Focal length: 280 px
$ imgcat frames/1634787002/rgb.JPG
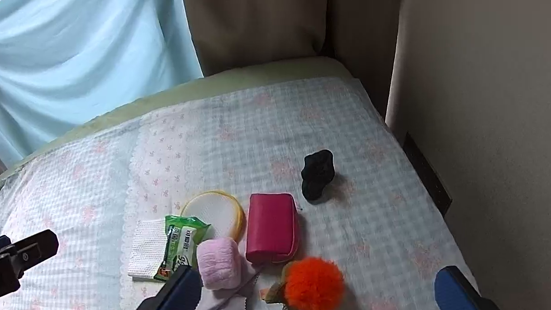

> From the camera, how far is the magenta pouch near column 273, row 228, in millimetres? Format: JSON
{"answer_mm": 376}
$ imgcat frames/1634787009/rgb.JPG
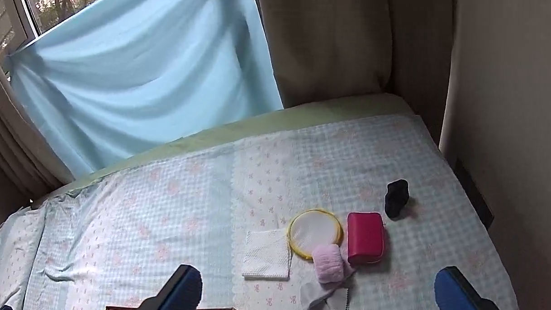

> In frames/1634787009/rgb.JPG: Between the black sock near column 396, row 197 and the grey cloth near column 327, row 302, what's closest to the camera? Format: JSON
{"answer": "grey cloth"}
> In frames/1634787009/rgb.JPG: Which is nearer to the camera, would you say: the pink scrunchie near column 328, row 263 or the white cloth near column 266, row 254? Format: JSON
{"answer": "pink scrunchie"}
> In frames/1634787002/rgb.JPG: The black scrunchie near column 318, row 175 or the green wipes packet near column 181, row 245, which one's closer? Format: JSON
{"answer": "green wipes packet"}
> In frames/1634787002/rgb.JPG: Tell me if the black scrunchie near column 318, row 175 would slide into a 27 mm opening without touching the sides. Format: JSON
{"answer": false}
